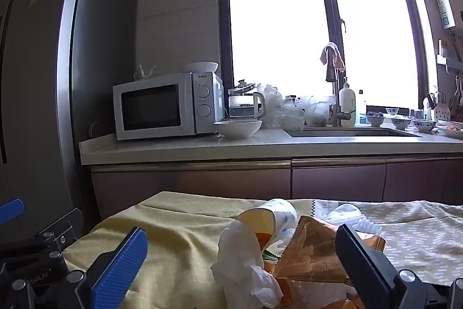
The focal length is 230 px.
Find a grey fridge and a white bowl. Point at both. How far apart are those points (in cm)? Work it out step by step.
Grey fridge: at (55, 86), depth ≈ 56.9 cm
White bowl: at (233, 129), depth ≈ 81.9 cm
Difference in the image plane ≈ 62.2 cm
Depth difference = 81.9 - 56.9 = 25.0 cm
Straight-line distance = √(difference in the image plane² + depth difference²) = √(62.2² + 25.0²) = 67.0 cm
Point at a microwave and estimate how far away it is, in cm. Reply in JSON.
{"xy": [174, 104], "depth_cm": 85.0}
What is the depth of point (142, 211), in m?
0.438
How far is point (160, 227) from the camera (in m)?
0.356
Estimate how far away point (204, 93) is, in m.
0.847
